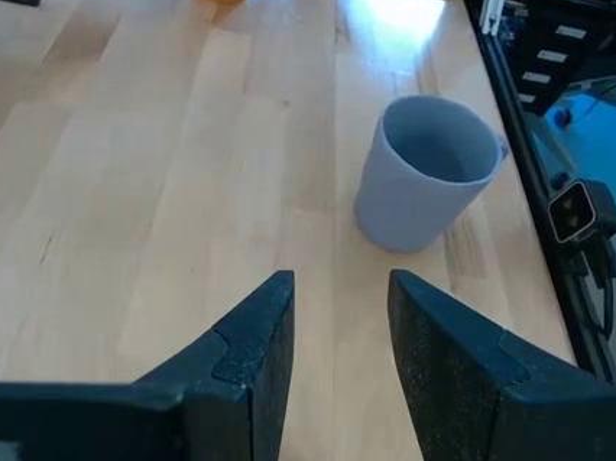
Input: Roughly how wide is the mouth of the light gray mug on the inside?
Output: 81 millimeters
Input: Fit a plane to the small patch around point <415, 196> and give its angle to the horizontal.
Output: 84 degrees
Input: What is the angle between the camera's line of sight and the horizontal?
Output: 54 degrees
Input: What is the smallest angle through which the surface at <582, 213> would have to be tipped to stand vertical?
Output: 12 degrees
